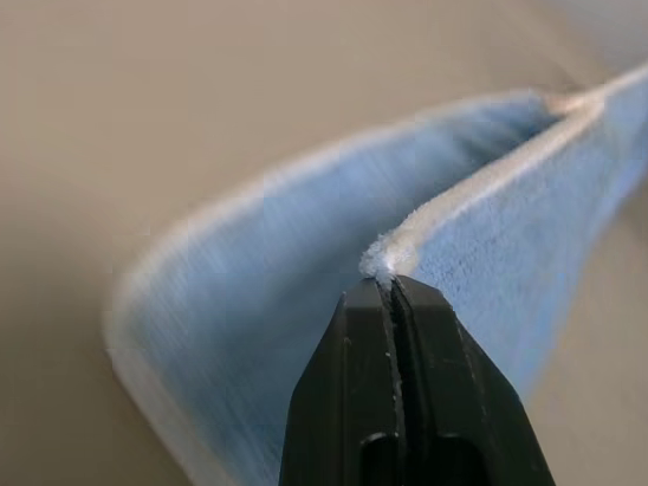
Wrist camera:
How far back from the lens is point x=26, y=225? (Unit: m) 0.134
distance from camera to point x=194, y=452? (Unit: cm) 11.4
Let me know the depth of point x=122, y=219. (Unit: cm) 14.8
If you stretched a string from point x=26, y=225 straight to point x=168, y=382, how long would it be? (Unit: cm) 6.2
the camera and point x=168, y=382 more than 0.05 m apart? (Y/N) Y
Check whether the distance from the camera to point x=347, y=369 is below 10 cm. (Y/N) Y
